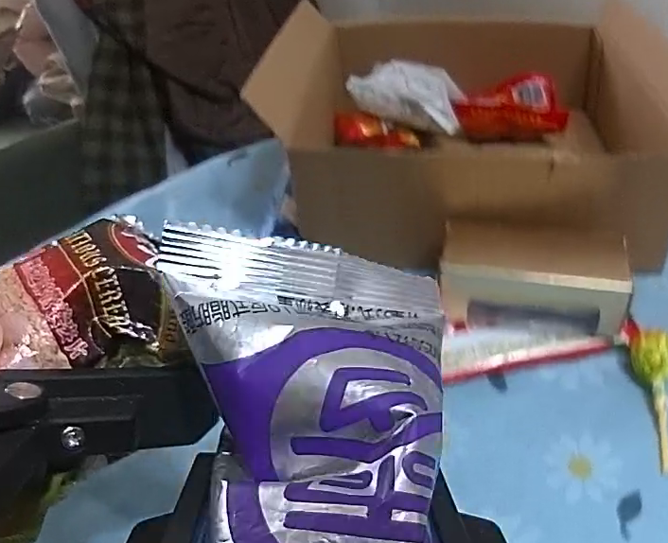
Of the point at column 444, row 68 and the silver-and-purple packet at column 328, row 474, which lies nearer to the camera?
I'd say the silver-and-purple packet at column 328, row 474.
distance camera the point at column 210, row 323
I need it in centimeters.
Somewhere near 9.7 centimeters.
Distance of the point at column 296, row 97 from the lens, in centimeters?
I'd say 35.2 centimeters.
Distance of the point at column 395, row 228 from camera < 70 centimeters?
Yes.
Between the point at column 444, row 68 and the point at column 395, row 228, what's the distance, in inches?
Just about 9.3 inches.
